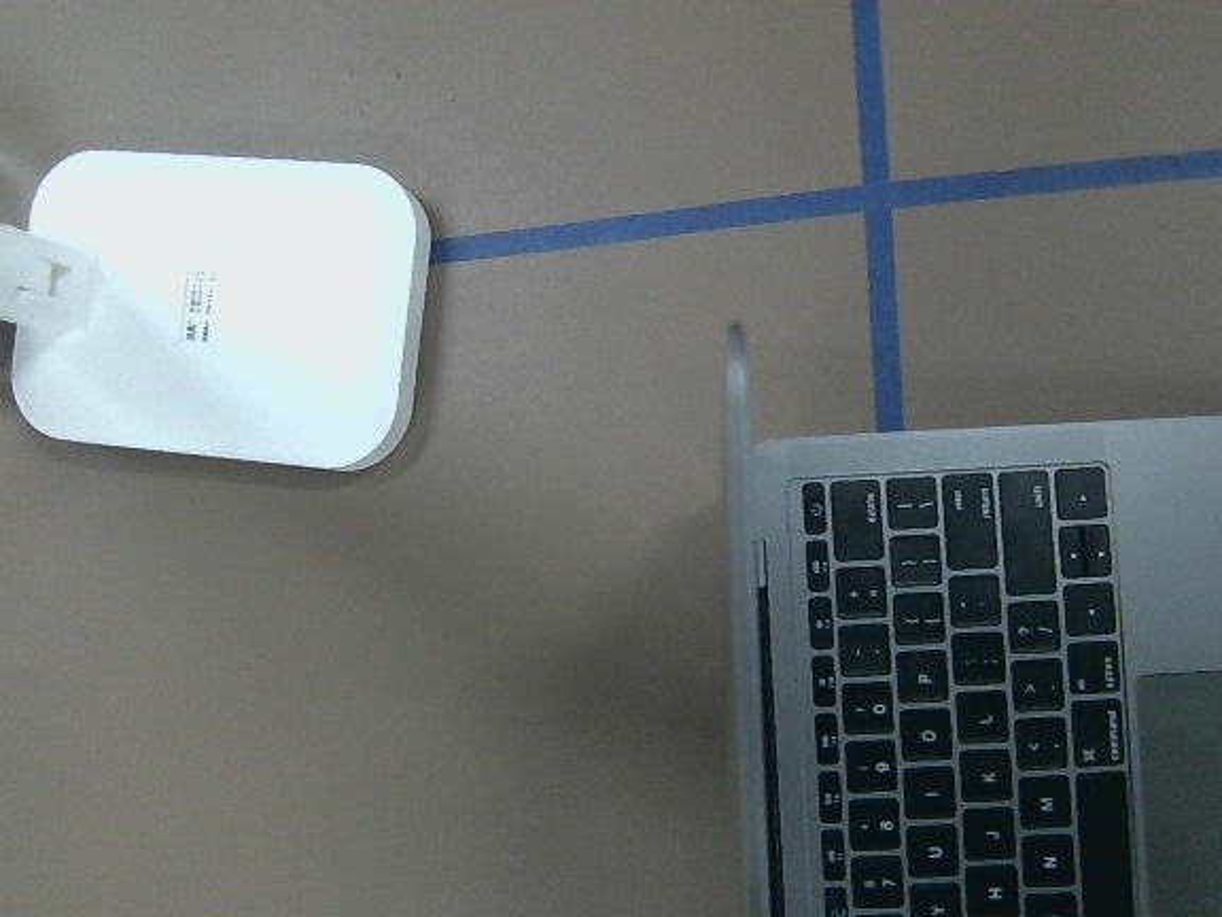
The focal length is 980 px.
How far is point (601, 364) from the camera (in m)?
0.376
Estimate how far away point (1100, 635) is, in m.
0.335
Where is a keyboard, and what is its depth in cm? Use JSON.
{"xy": [968, 701], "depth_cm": 34.1}
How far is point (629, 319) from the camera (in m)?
0.375
